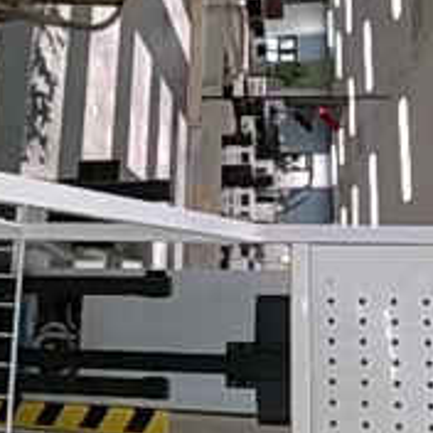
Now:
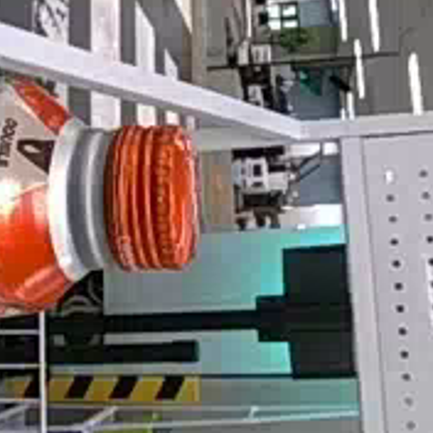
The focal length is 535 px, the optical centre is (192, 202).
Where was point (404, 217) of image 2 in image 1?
[341, 320]
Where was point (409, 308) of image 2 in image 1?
[340, 403]
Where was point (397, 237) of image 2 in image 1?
[334, 337]
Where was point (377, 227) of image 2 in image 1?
[317, 327]
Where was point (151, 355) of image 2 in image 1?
[123, 389]
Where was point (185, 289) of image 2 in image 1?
[162, 325]
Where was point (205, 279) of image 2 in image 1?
[182, 317]
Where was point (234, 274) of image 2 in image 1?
[211, 314]
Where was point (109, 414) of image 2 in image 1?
out of view
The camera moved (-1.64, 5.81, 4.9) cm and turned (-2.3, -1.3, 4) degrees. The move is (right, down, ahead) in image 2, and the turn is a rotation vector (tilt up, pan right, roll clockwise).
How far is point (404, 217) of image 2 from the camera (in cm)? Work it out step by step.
In image 1: (341, 320)
Lens distortion: small
With the camera's turn undone = (341, 320) rotated by (2.3, 1.3, -4) degrees = (360, 287)
Shift in y = 287 − 217 = 70 px
Pixels from centre = 287 − 202 = 85 px
Depth = (focal length × move down − pixels from centre × move ahead) / shift = (535 × 5.81 − 85 × 4.9) / 70 = (3108.35 − 416.5) / 70 = 2691.85 / 70 = 38.5 cm
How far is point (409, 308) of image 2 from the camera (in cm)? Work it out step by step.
In image 1: (340, 403)
Lens distortion: small
With the camera's turn undone = (340, 403) rotated by (2.3, 1.3, -4) degrees = (364, 369)
Shift in y = 369 − 308 = 61 px
Pixels from centre = 369 − 202 = 167 px
Depth = (focal length × move down − pixels from centre × move ahead) / shift = (535 × 5.81 − 167 × 4.9) / 61 = (3108.35 − 818.3) / 61 = 2290.05 / 61 = 37.5 cm
